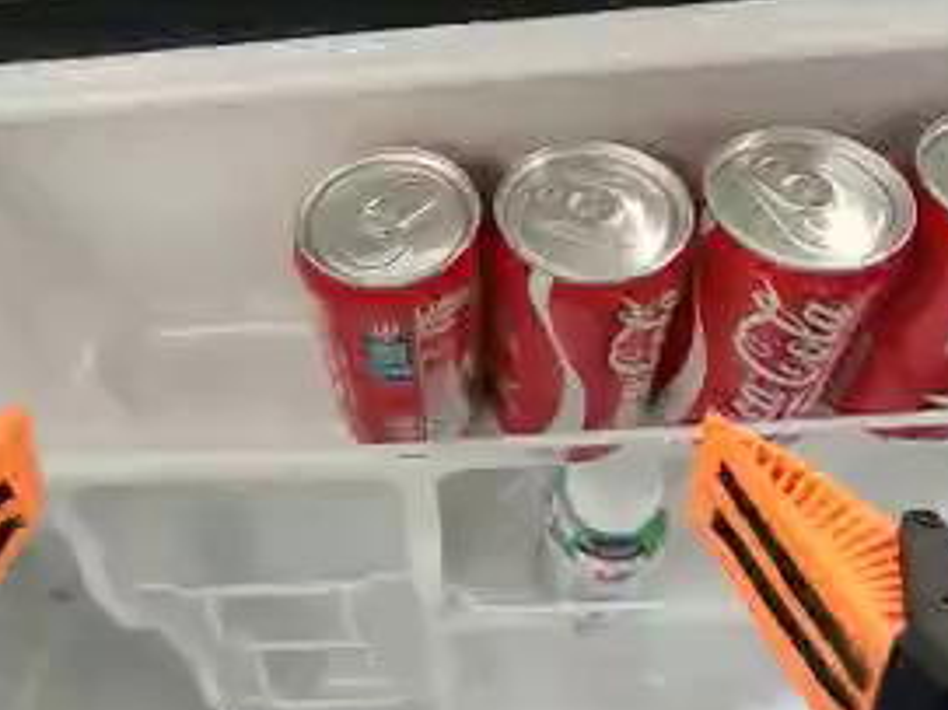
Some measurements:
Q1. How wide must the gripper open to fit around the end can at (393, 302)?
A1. Approximately 4.8 cm.

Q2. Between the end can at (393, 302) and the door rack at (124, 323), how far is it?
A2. Approximately 14.8 cm.

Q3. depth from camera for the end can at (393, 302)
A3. Approximately 22.8 cm.

